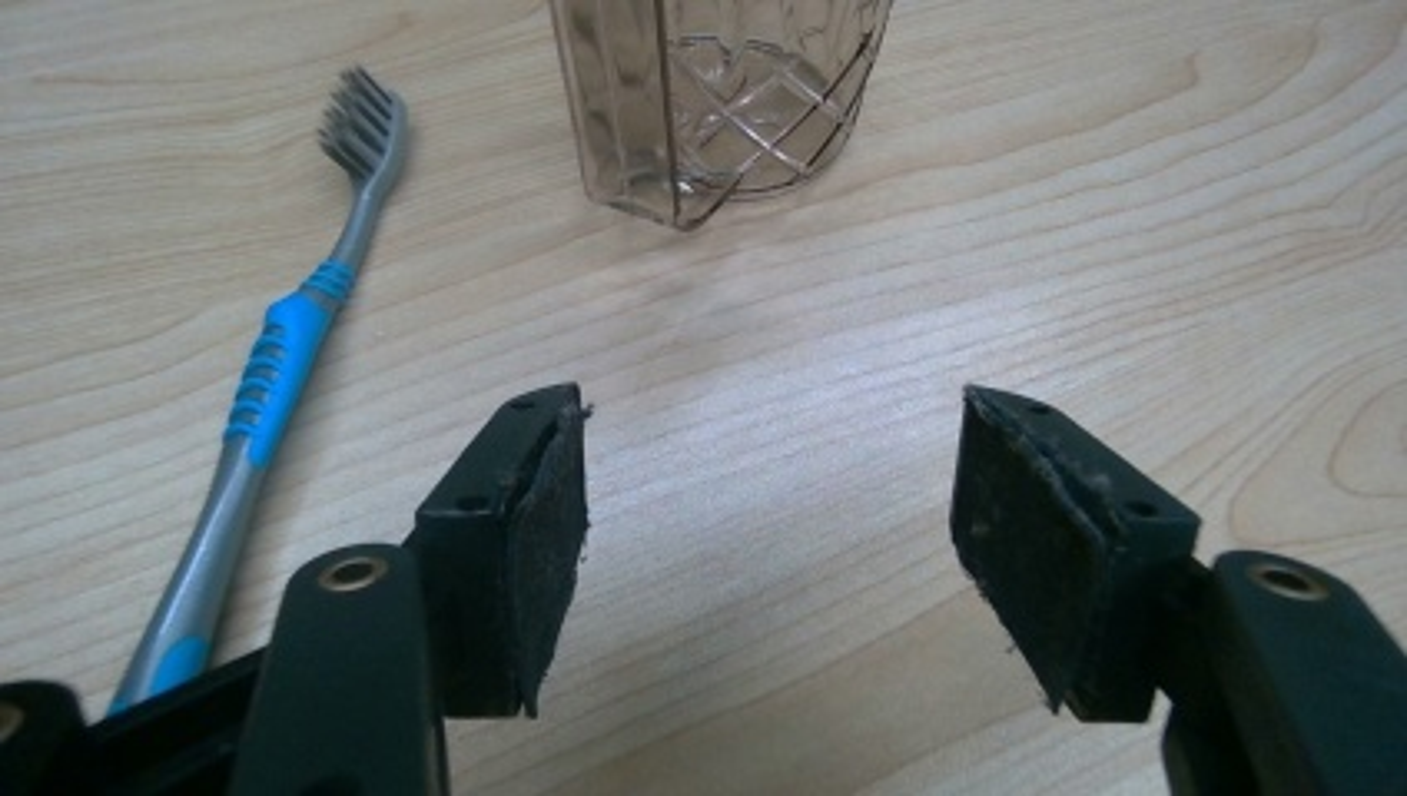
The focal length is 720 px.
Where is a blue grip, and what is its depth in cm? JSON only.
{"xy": [300, 316], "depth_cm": 14.6}
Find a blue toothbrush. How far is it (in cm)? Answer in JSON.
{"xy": [363, 137], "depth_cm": 17.2}
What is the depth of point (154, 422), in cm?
14.5
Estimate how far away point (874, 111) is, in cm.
20.5
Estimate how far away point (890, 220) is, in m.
0.184
